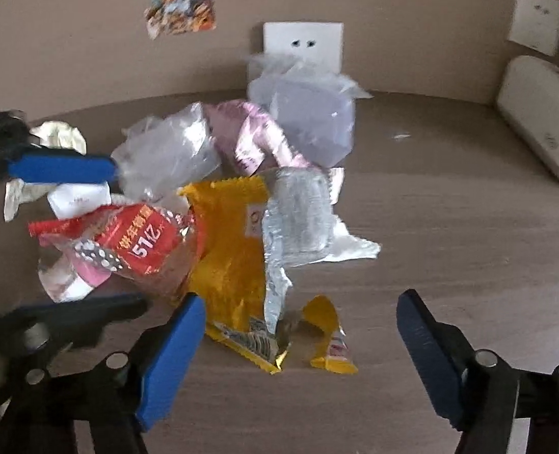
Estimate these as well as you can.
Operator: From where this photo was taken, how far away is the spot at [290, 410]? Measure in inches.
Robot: 4.7
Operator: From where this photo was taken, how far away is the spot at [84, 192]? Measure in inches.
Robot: 7.0
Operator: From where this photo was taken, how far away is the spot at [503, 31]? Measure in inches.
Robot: 9.6
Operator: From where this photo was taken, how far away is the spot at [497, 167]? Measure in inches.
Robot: 9.0
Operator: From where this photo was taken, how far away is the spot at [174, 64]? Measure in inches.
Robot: 12.6
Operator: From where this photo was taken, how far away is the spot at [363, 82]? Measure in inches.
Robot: 12.8
